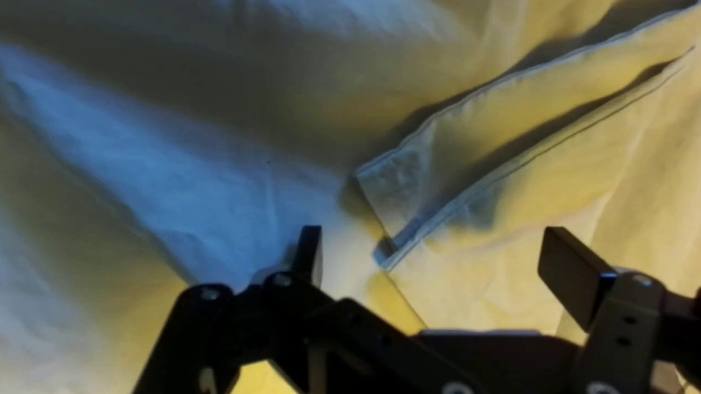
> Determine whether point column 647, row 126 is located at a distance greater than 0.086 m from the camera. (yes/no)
Yes.
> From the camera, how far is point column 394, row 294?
18.3 cm.
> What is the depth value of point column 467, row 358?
8.7 cm.
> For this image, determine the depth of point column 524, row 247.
19.4 cm.
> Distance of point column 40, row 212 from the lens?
13.0 cm.
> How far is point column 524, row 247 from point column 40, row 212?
19.4 cm.
